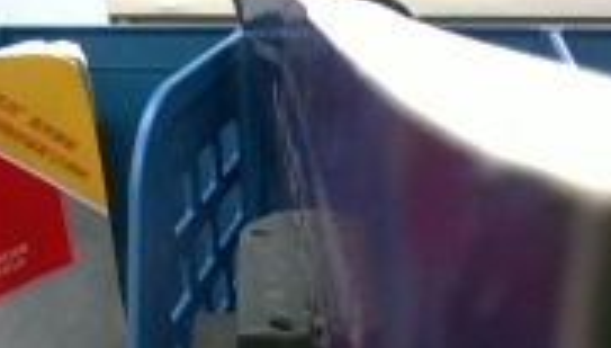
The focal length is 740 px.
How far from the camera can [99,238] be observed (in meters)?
0.208

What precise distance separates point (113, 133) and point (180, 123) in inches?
3.01

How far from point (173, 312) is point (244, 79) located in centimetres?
7.0

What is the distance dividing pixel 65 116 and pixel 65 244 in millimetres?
39

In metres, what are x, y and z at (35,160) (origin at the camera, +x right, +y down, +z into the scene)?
(-0.070, -0.003, 0.188)

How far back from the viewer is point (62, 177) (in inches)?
7.62

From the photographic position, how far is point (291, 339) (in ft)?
0.297

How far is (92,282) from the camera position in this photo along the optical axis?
0.212 meters

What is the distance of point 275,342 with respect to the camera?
90mm

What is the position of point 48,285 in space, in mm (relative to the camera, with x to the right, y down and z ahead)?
(-73, 32, 202)

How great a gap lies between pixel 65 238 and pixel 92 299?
0.076 ft

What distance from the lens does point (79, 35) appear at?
22.3cm

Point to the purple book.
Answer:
(501, 329)

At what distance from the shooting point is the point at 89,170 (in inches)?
7.69

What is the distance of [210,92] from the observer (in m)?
0.180
